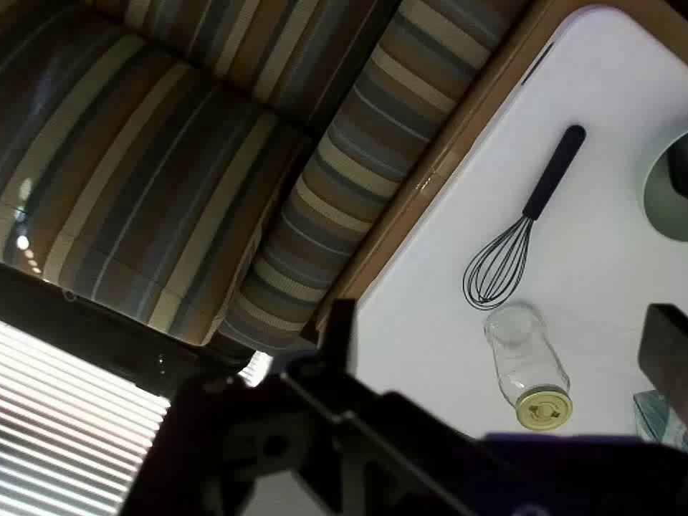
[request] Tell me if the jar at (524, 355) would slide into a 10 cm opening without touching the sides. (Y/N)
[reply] Y.
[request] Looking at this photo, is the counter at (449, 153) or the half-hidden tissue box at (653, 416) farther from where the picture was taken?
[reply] half-hidden tissue box
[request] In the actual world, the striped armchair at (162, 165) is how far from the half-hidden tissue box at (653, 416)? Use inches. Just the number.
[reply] 32.0
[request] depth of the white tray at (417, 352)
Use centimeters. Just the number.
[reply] 80.4
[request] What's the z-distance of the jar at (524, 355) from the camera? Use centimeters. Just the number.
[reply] 67.4
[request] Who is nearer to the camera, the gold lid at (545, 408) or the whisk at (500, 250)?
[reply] gold lid
